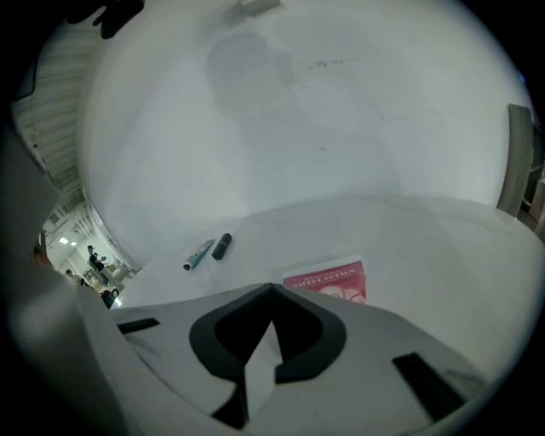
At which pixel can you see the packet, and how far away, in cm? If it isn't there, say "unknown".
(332, 279), 12.3 centimeters
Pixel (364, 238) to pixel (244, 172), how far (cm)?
The estimated distance from pixel (244, 172) to pixel (364, 238) is 30.8 centimeters.
